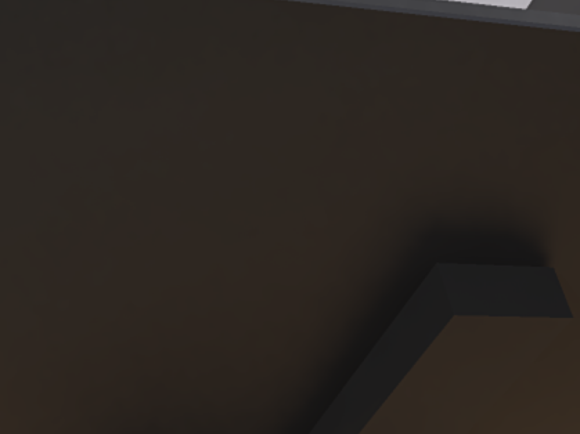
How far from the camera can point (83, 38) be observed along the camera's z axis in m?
0.392

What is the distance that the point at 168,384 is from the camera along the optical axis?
57.5 cm

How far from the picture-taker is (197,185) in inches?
18.23

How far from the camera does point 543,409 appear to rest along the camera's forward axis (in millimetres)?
674

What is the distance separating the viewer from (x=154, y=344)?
1.787 ft

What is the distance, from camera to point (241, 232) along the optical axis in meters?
0.492

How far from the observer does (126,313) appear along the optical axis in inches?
20.50
